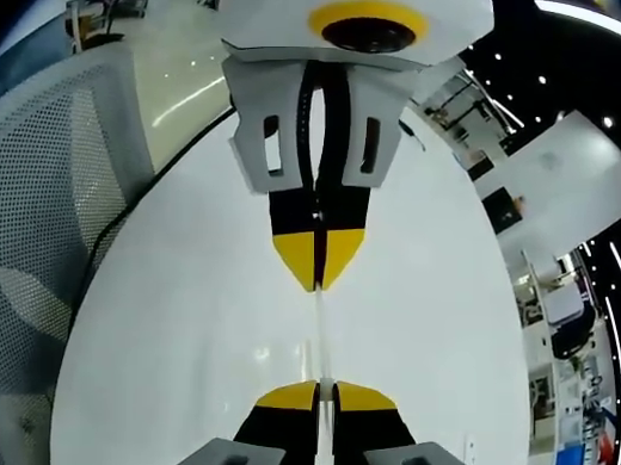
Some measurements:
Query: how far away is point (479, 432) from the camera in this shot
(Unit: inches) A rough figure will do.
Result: It's 12 inches away.
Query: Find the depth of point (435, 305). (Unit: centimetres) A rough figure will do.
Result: Approximately 41 centimetres.
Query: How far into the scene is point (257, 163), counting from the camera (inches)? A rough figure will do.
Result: Close to 5 inches.
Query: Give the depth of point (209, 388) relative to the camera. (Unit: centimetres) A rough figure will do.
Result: Looks like 17 centimetres.
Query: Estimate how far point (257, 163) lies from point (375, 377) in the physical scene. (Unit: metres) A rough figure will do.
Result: Looks like 0.28 metres.
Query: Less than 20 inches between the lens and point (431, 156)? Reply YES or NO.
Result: NO
